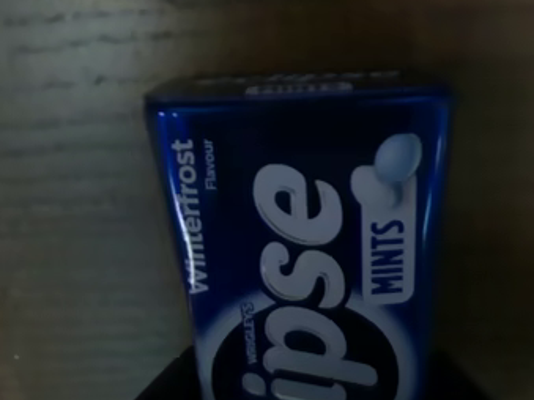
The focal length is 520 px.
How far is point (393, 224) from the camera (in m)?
0.067
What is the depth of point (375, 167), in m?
0.066
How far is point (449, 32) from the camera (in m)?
0.084
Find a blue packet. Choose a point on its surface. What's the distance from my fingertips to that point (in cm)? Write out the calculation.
Where the fingertips would meet: at (329, 350), depth ≈ 9.9 cm
Blue packet: at (301, 156), depth ≈ 6.5 cm
Forward = object depth − fingertip depth = 6.5 − 9.9 = -3.4 cm
Right of the fingertips ≈ -0.4 cm
Down from the fingertips ≈ -3.5 cm
Total distance = √(forward² + right² + down²) = √((-3.4)² + (-0.4)² + (-3.5)²) = 4.9 cm
